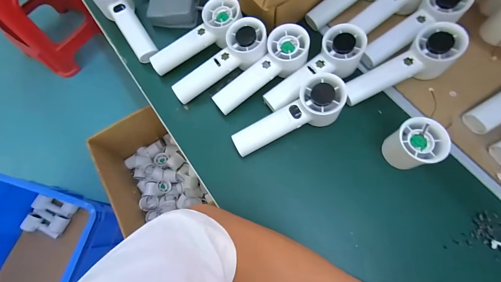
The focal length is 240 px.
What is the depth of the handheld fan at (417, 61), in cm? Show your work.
Endpoints: (352, 105), (463, 27)
Actual size ≈ 19.5 cm
Apparent size = √((463 − 352)² + (105 − 27)²) = 136 px
Depth = focal length × actual size / apparent size = 240 × 19.5 / 136 = 34.4 cm
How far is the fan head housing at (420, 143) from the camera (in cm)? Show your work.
Endpoints: (381, 146), (451, 146)
Actual size ≈ 9.1 cm
Apparent size = 451 − 381 = 70 px
Depth = focal length × actual size / apparent size = 240 × 9.1 / 70 = 31.2 cm
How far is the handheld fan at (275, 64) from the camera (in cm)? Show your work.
Endpoints: (222, 113), (305, 30)
Actual size ≈ 17.0 cm
Apparent size = √((305 − 222)² + (113 − 30)²) = 117 px
Depth = focal length × actual size / apparent size = 240 × 17.0 / 117 = 34.9 cm
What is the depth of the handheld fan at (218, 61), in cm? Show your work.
Endpoints: (175, 95), (265, 26)
Actual size ≈ 16.7 cm
Apparent size = √((265 − 175)² + (95 − 26)²) = 113 px
Depth = focal length × actual size / apparent size = 240 × 16.7 / 113 = 35.5 cm
